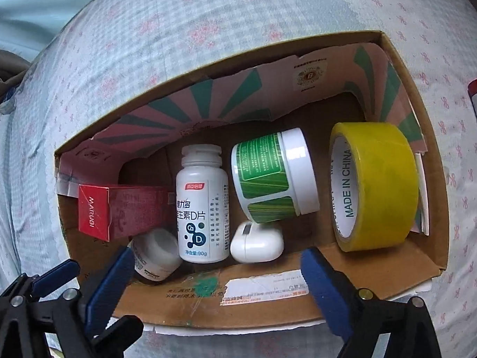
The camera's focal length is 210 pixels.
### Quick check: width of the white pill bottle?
~4.6cm

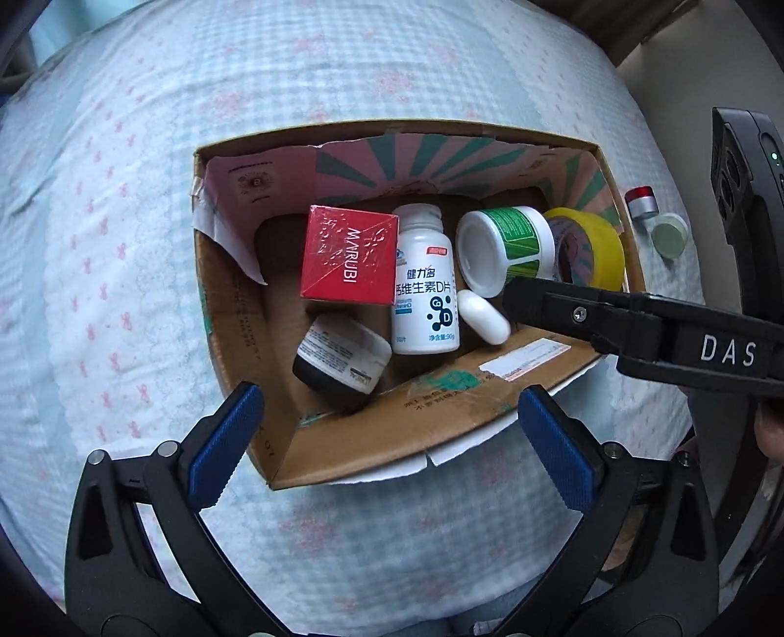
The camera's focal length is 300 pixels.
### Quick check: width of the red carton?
~3.9cm

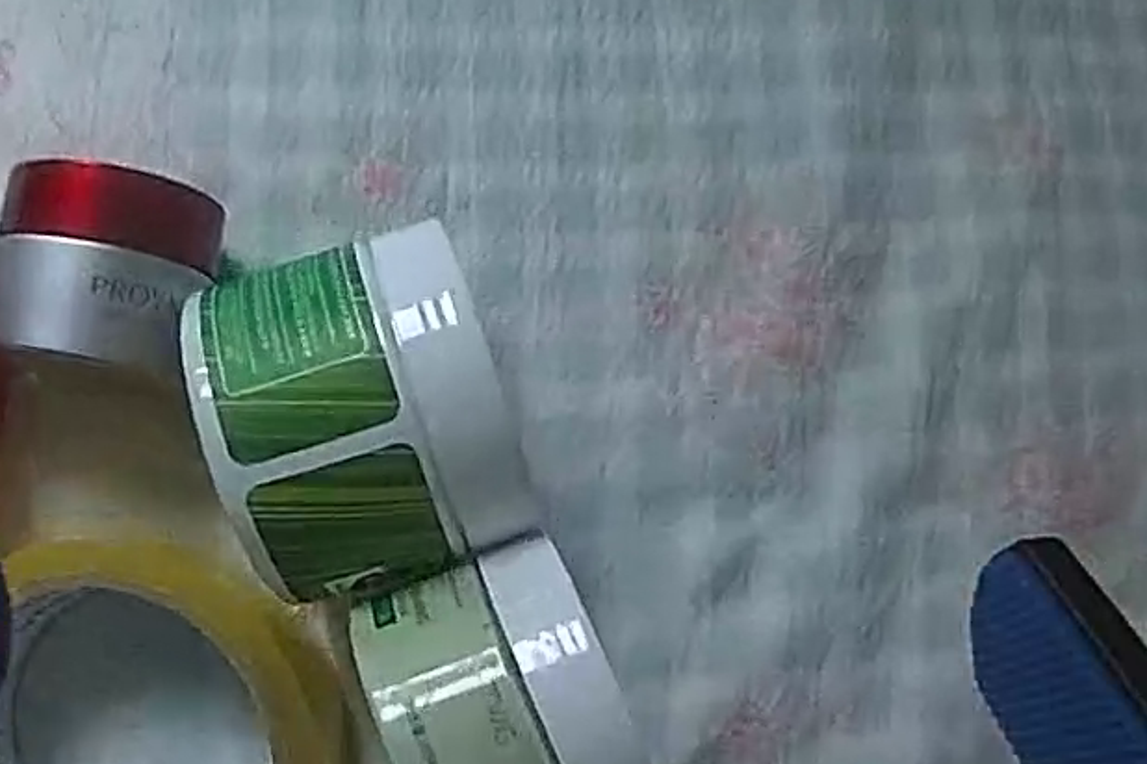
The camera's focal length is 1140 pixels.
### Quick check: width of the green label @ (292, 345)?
~3.2cm

